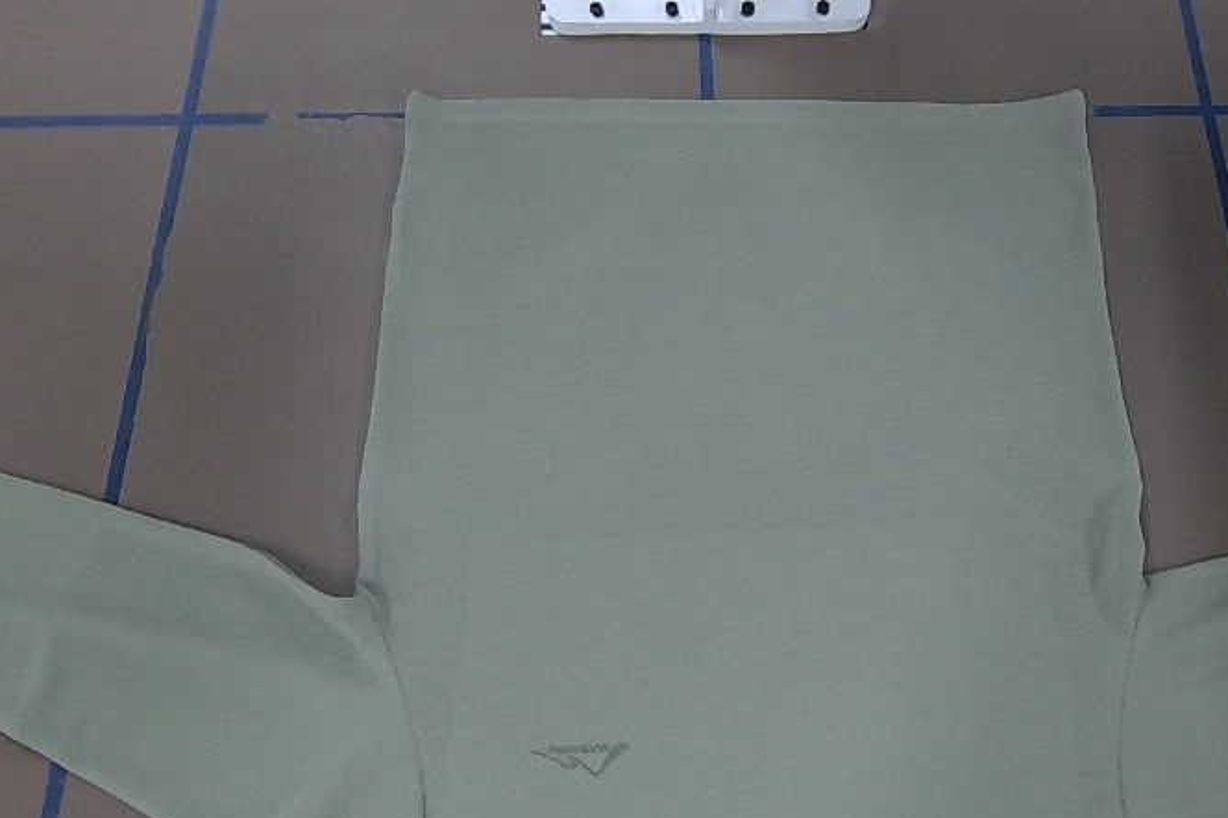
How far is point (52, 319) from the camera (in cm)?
89.9
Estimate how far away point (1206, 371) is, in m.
0.923
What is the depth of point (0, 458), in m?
0.853
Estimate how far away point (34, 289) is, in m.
0.914
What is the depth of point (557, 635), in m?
0.817
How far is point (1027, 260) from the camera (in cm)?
95.5
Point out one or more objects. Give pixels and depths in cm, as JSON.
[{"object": "green long-sleeve shirt", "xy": [748, 674], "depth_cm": 81.4}]
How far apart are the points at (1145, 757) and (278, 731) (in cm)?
53.9
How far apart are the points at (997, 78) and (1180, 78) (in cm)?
15.0
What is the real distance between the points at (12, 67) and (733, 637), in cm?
71.9
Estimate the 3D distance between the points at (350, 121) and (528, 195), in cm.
15.2
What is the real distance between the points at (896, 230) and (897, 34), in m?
0.185
